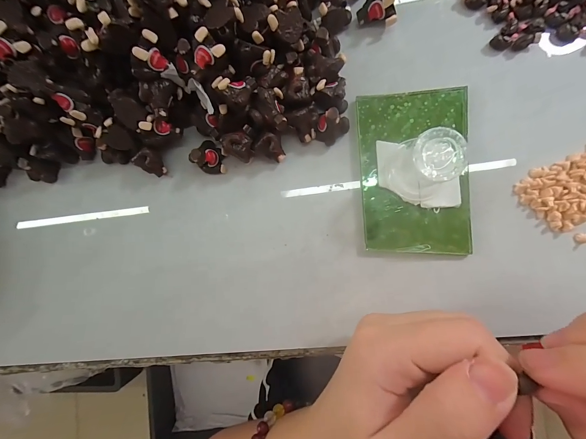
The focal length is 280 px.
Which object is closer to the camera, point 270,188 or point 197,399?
point 270,188

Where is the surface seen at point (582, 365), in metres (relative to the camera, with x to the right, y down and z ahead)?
(0.088, 0.044, 0.084)

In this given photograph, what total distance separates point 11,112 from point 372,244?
0.773ft

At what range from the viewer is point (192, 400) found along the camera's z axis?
1.001 metres

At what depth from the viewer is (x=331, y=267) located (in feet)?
0.607

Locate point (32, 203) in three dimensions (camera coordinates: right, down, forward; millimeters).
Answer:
(-208, -13, 221)

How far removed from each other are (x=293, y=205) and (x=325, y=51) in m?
0.102

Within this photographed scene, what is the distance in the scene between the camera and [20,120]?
0.171 m

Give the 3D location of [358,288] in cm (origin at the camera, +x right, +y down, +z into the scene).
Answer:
(4.3, 4.5, 18.2)

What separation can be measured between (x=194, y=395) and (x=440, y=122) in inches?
46.74

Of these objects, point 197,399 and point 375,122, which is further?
point 197,399

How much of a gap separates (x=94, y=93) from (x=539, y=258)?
0.960ft

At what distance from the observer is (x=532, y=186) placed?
168 millimetres

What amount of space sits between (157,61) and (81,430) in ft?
4.798

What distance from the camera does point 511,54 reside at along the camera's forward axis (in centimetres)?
17.6

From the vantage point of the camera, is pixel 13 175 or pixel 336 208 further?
pixel 13 175

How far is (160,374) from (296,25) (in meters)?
1.073

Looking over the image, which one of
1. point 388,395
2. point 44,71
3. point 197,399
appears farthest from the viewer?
point 197,399

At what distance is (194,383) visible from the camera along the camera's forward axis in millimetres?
1024

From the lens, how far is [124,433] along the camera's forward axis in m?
1.208

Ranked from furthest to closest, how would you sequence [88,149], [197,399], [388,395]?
[197,399]
[88,149]
[388,395]

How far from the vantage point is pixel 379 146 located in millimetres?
177

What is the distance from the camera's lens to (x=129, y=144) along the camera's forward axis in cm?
18.6
